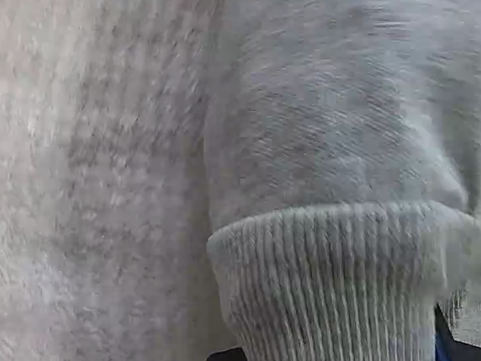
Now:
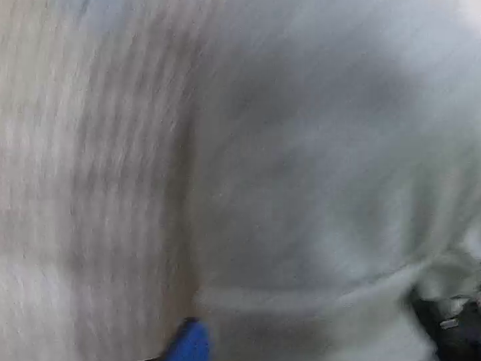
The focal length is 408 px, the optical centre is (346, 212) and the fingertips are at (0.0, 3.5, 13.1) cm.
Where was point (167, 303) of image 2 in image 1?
[195, 302]
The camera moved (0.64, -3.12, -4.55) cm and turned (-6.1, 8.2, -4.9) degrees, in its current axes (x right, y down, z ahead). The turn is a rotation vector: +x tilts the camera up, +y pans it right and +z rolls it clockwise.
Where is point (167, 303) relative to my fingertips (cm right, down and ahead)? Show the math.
In image 1: (195, 302)
Lens distortion: noticeable, but triangulation still works here
Corrected for the turn = (195, 302) rotated by (6.1, -8.2, 4.9) degrees = (122, 245)
Parallax in y = 245 - 303 = -58 px
Pixels from centre = 245 - 212 = 33 px
Depth = (focal length × move down - pixels from centre × move ahead) / parallax = (408 × (-3.12) - 33 × (-4.55)) / (-58) = (-1272.96 - (-150.15)) / (-58) = -1122.81 / (-58) = 19.4 cm
Right of the camera ≈ -9.2 cm
Down from the camera ≈ 4.7 cm
From the fingertips = (right, down, depth) - fingertips = (-9.2, 4.7, 19.4) - (0.0, 3.5, 13.1) = (-9.2, 1.2, 6.3) cm
Would closing now pinch that exact spot? no
